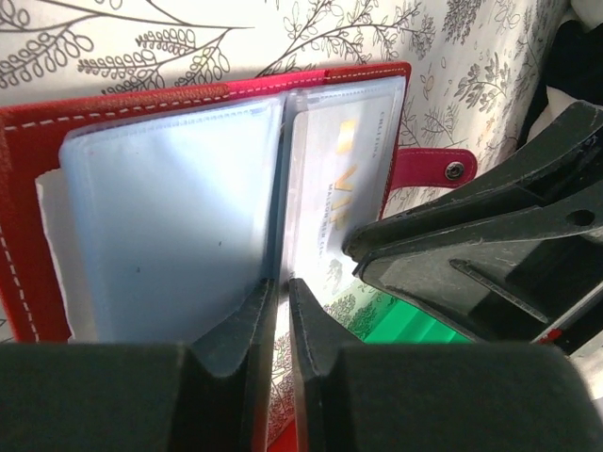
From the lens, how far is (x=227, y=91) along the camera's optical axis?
104 mm

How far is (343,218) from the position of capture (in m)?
0.172

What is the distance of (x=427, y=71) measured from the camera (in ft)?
0.633

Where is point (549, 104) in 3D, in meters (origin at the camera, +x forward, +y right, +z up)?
(0.357, 0.216, 0.105)

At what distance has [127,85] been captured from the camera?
86 mm

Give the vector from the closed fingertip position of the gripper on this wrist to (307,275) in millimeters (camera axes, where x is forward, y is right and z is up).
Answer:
(19, 9, 0)

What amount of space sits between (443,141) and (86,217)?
21.1 centimetres

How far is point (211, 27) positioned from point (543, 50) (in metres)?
0.349

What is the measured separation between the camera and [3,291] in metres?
0.077

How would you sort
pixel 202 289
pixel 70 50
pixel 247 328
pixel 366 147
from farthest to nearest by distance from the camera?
pixel 366 147 → pixel 202 289 → pixel 247 328 → pixel 70 50

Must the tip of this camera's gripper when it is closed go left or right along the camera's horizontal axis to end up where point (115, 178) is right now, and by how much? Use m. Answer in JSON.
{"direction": "left", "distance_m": 0.034}

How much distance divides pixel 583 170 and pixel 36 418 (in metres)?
0.203

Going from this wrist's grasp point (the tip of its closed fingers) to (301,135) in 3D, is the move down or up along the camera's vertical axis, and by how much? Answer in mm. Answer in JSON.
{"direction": "up", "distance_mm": 50}

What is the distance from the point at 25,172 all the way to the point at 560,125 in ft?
0.642

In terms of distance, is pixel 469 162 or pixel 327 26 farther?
pixel 469 162

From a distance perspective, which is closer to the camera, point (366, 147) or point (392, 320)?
point (366, 147)

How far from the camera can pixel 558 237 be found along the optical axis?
15.8cm

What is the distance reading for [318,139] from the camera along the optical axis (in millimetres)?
141

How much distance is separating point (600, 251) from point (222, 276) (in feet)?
0.458

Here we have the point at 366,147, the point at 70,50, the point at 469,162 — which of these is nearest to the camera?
the point at 70,50

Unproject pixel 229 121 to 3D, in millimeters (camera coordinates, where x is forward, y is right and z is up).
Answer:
(108, -19, 28)

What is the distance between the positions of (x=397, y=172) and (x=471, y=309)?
0.234 ft

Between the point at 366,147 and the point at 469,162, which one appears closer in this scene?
the point at 366,147

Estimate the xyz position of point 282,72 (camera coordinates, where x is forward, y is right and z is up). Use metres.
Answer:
(0.120, -0.006, 0.045)

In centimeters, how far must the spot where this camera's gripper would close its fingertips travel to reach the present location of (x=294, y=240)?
1.6

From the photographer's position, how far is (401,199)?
0.751ft

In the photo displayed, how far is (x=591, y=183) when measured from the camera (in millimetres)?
168
